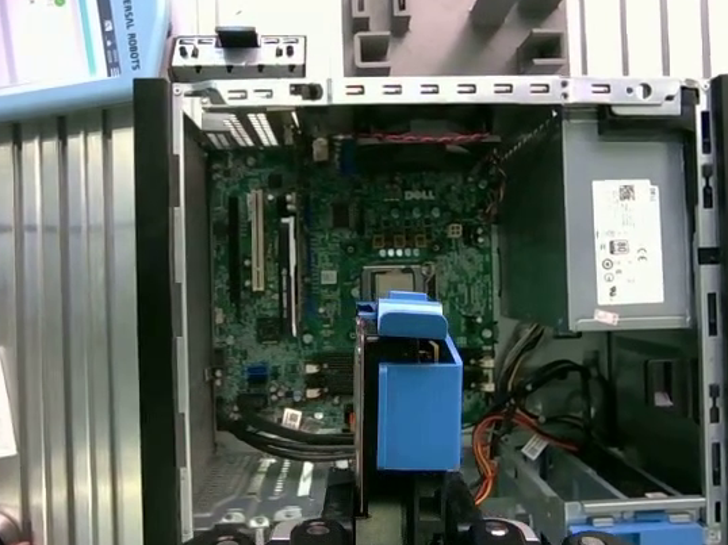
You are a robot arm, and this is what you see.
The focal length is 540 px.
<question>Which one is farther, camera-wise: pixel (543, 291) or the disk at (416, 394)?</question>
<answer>pixel (543, 291)</answer>
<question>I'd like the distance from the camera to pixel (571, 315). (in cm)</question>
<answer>32.9 centimetres</answer>
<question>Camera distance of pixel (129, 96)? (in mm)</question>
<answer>448 millimetres</answer>
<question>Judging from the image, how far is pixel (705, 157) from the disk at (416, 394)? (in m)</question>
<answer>0.300 metres</answer>
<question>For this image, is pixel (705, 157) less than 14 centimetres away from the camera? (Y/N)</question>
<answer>N</answer>
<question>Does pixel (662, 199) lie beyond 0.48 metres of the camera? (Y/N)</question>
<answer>N</answer>
